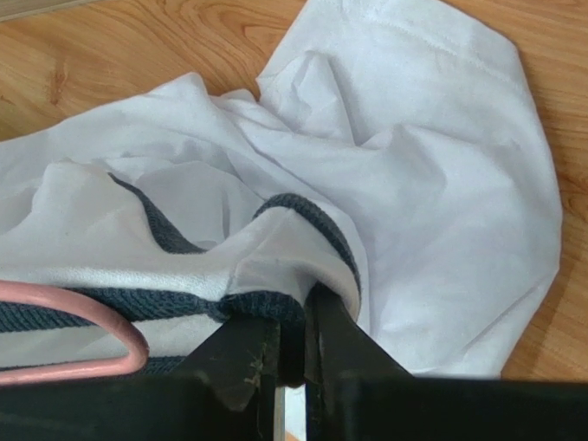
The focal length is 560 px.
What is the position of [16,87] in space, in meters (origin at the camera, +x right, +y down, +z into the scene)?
(-0.225, -0.109, 0.454)

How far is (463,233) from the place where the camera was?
25.3 cm

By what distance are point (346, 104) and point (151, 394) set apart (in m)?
0.286

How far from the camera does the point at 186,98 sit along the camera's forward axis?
1.002ft

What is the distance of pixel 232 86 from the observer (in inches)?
13.90

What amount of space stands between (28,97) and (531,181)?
0.386 m

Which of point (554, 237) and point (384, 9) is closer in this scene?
point (554, 237)

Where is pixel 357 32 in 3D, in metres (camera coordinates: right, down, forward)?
(0.035, -0.103, 0.305)

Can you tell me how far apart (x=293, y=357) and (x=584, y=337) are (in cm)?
20.5

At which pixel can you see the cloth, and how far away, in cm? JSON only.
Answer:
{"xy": [405, 169], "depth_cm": 27.0}

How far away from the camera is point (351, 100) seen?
12.10 inches

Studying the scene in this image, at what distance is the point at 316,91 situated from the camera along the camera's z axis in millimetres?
304

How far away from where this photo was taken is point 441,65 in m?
0.278

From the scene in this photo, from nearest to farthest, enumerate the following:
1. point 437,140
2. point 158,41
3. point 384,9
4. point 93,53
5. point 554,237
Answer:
point 554,237
point 437,140
point 384,9
point 158,41
point 93,53

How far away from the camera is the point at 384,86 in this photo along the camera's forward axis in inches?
11.70

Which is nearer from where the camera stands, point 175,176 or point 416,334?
point 416,334

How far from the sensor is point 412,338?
25.2cm

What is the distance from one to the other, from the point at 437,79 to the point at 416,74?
0.012m
